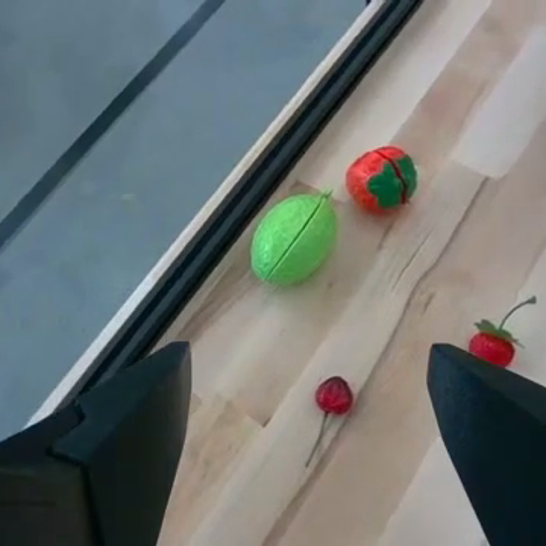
**If this photo were flipped top-to-bottom, would the small strawberry near x=492, y=345 appear to the left or right of the cherry near x=334, y=396? Return JSON.**
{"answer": "right"}

**If this photo were turned upside down, would the small strawberry near x=492, y=345 show up to the left or right of the cherry near x=334, y=396? Return JSON.**
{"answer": "left"}

**With image rows numbered from the top starting at zero, is the row number of the cherry near x=334, y=396 larger than that of the green fruit near x=294, y=240? Return JSON.**
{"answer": "yes"}

